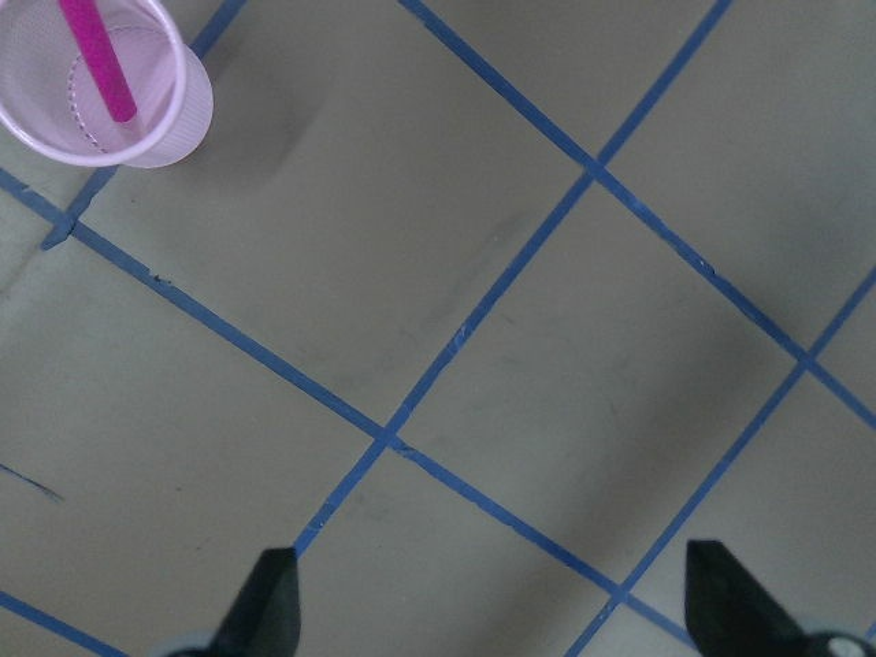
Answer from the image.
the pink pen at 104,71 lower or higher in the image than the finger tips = higher
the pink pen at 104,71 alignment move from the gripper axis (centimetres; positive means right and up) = (-16.5, 16.3)
